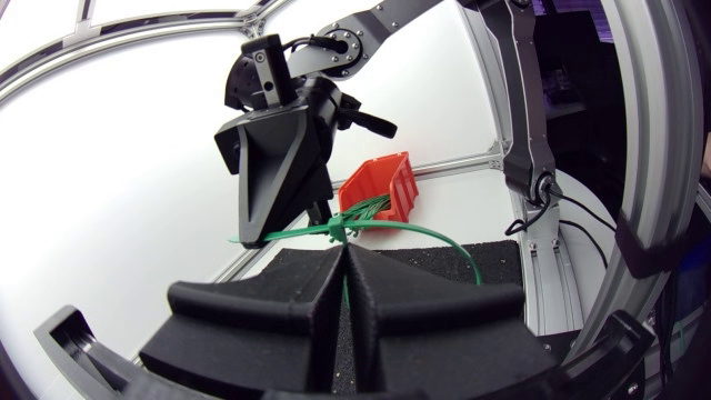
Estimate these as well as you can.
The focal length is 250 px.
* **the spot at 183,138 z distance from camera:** 601 mm
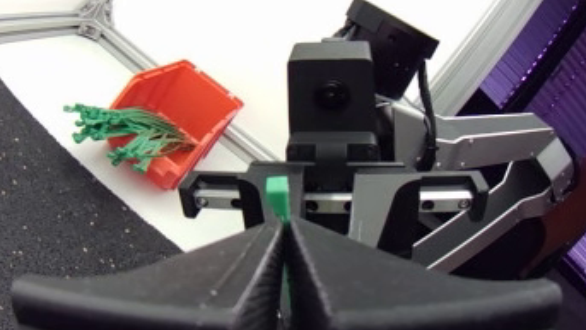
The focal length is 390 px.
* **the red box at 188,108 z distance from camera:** 695 mm
